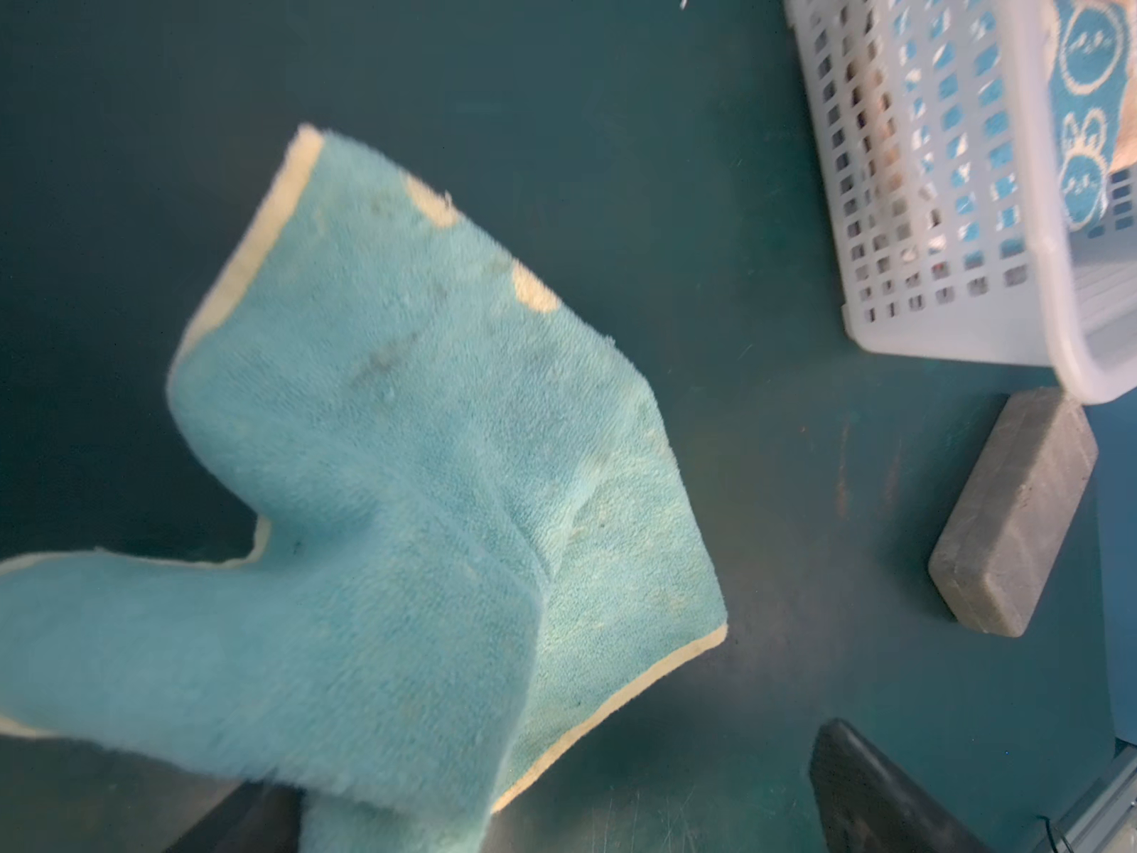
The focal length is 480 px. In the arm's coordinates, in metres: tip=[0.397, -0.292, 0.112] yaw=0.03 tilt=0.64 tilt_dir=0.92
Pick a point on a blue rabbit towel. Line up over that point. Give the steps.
Blue rabbit towel: pixel (489, 392)
Where the gripper would land: (528, 694)
Error right in the picture ≈ 0.003 m
Error up in the picture ≈ 0.075 m
Picture right, in the arm's axes = (cos(yaw), sin(yaw)) = (cos(0.03), sin(0.03)) = (1.000, 0.030)
Picture up, in the arm's axes = (-sin(yaw), cos(yaw)) = (-0.030, 1.000)
Move = error right × picture right + error up × picture up = 0.003 × (1.000, 0.030) + 0.075 × (-0.030, 1.000) = (0.001, 0.075) m
Goal = tip + move = (0.397, -0.292) + (0.001, 0.075) = (0.398, -0.217) m
Length of the move = √(0.001² + 0.075²) = 0.075 m
Lined up to begin with (within 0.02 m)? 0.075 ≥ 0.02, so no
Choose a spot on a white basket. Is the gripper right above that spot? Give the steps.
White basket: pixel (972, 279)
Where the gripper would land: (528, 694)
Error right in the picture ≈ 0.182 m
Error up in the picture ≈ 0.121 m
Picture right, in the arm's axes = (cos(yaw), sin(yaw)) = (cos(0.03), sin(0.03)) = (1.000, 0.030)
Picture up, in the arm's axes = (-sin(yaw), cos(yaw)) = (-0.030, 1.000)
Move = error right × picture right + error up × picture up = 0.182 × (1.000, 0.030) + 0.121 × (-0.030, 1.000) = (0.178, 0.126) m
Goal = tip + move = (0.397, -0.292) + (0.178, 0.126) = (0.575, -0.166) m
Length of the move = √(0.178² + 0.126²) = 0.218 m
Lined up (within 0.02 m)? 0.218 ≥ 0.02, so no
